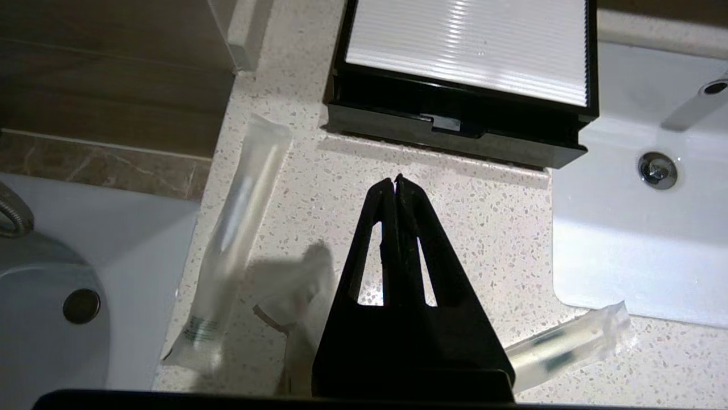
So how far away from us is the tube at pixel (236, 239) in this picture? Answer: 0.301 metres
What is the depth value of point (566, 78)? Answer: 0.298 metres
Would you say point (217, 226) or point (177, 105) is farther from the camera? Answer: Point (177, 105)
